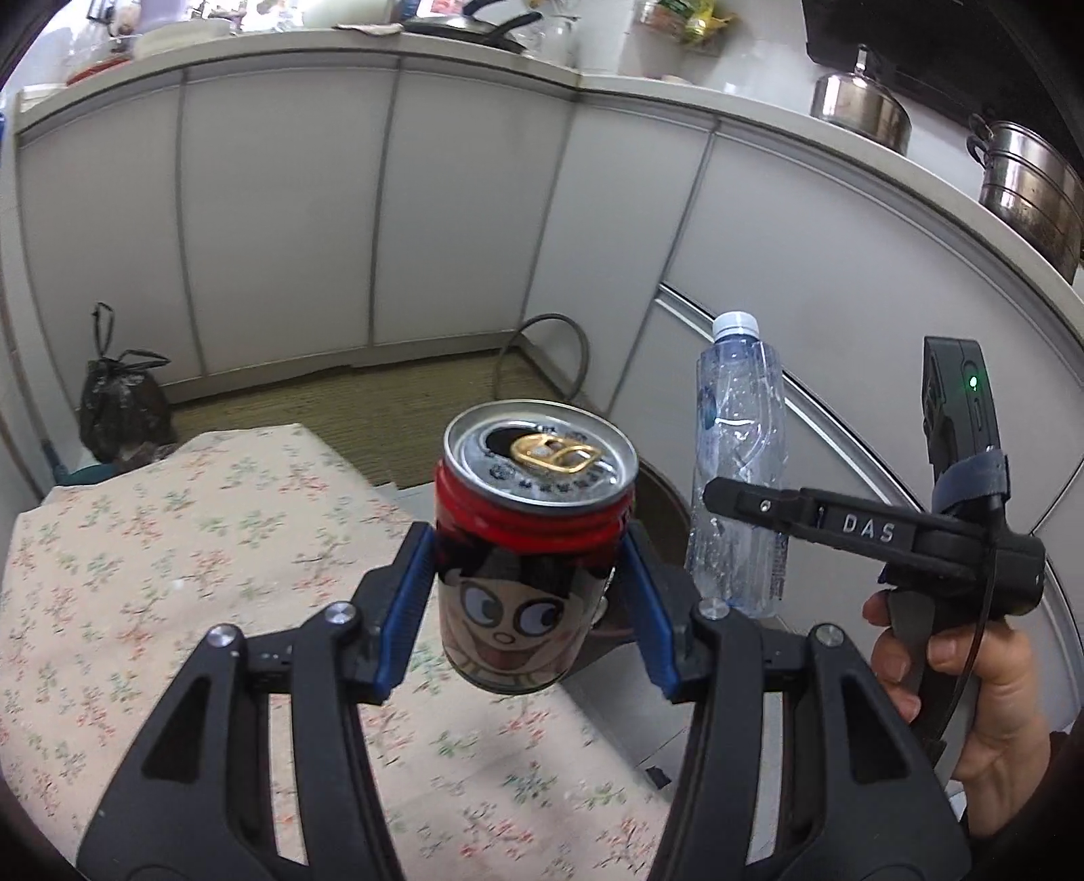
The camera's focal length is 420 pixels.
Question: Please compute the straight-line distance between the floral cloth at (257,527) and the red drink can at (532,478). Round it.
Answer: It comes to 37 centimetres.

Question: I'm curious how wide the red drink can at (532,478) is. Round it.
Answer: Roughly 5 centimetres.

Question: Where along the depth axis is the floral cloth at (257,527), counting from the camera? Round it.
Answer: Looks like 34 centimetres.

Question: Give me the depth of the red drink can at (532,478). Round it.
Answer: Approximately 10 centimetres.

